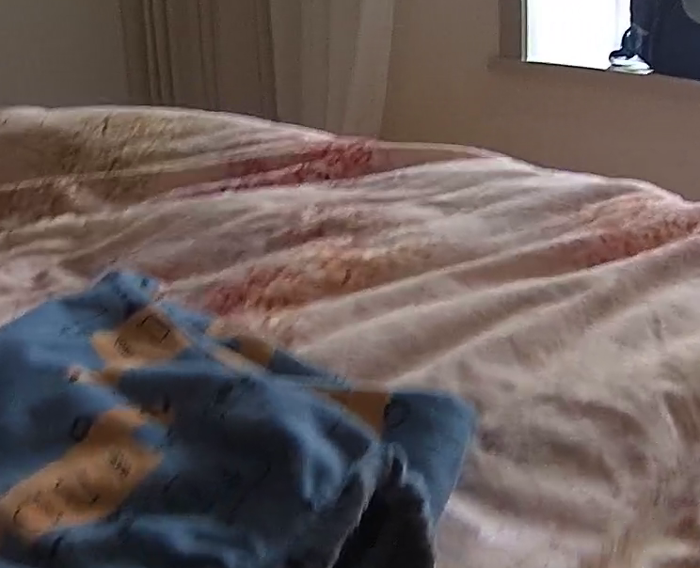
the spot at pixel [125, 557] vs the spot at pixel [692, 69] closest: The spot at pixel [125, 557]
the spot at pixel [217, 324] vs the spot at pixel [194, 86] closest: The spot at pixel [217, 324]
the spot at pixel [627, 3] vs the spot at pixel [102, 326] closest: The spot at pixel [102, 326]
